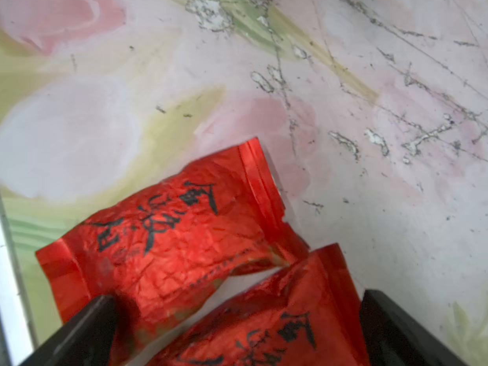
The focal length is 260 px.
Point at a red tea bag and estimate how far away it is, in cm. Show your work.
Pixel: (156, 250)
Opposite edges: (136, 193), (205, 301)
Apparent span = √((205 - 136)² + (301 - 193)²) = 128 px
True span ≈ 4.6 cm
Distance = focal length · true span / apparent span = 260 · 4.6 / 128 = 9.3 cm
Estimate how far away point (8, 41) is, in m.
0.135
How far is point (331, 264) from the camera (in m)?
0.113
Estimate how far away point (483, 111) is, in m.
0.165
